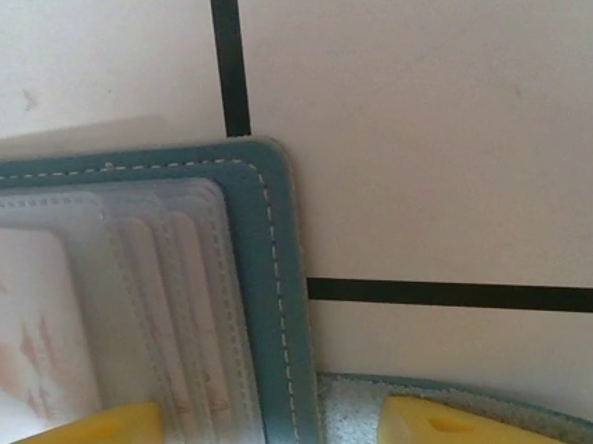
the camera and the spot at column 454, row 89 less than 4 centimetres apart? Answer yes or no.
No.
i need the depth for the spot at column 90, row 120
Somewhere near 8 centimetres.
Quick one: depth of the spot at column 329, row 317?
About 9 centimetres.
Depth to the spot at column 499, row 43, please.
I'd estimate 7 centimetres.
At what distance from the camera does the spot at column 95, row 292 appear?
Depth: 9 centimetres.
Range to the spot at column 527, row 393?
Maybe 9 centimetres.
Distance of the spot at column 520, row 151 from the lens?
7 centimetres.
